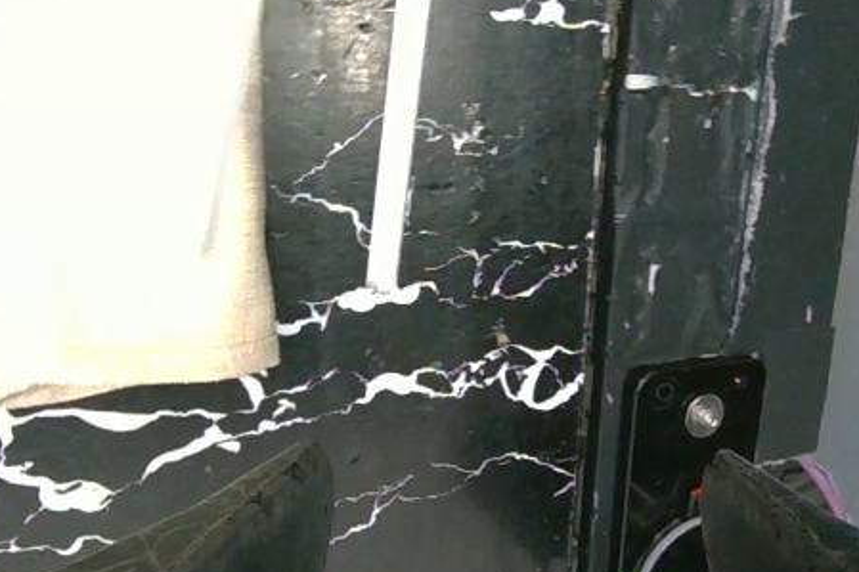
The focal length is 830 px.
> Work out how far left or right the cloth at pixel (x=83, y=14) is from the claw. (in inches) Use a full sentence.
The lateral move that lines the hand up with the cloth at pixel (x=83, y=14) is 4.3 inches to the left.
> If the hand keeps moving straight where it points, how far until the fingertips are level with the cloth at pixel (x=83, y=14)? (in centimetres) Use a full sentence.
The approach depth from the fingertips to the cloth at pixel (x=83, y=14) is about 11.5 centimetres.
